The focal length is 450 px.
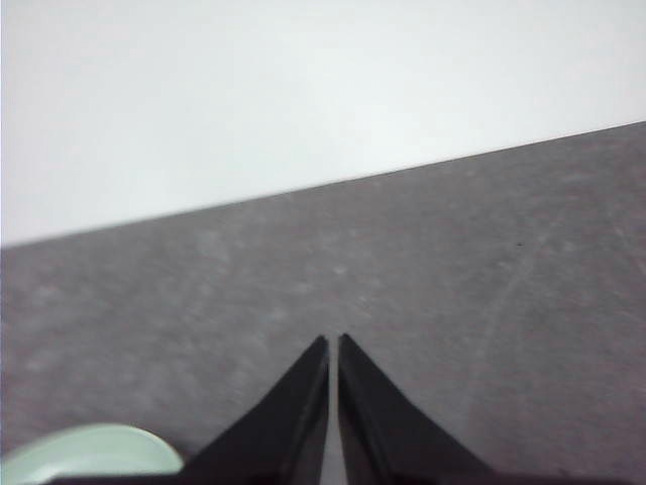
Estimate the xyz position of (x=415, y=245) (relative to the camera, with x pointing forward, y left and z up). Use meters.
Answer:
(0.520, -0.096, -0.004)

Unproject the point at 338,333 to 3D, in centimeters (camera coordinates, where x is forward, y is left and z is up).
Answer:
(40.8, -0.7, -8.3)

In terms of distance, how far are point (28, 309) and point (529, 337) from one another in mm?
584

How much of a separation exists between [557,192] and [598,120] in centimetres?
22.6

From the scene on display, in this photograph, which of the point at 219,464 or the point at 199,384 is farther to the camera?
the point at 199,384

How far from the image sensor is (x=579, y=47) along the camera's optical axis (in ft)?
2.133

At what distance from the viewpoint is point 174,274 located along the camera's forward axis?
582 mm

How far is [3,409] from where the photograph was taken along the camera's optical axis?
41.2 centimetres

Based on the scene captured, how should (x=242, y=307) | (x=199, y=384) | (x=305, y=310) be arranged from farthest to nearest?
1. (x=242, y=307)
2. (x=305, y=310)
3. (x=199, y=384)

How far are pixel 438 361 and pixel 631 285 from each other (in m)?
0.179

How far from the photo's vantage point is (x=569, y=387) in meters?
0.306

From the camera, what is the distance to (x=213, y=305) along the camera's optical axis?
496 mm

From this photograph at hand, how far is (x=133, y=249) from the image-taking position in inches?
27.07

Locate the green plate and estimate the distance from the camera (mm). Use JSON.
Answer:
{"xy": [90, 453], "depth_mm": 324}

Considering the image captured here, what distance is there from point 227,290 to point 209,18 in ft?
1.282

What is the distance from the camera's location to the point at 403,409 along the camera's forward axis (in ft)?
0.272

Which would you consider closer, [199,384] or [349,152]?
[199,384]

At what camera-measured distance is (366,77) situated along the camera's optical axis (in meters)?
0.675
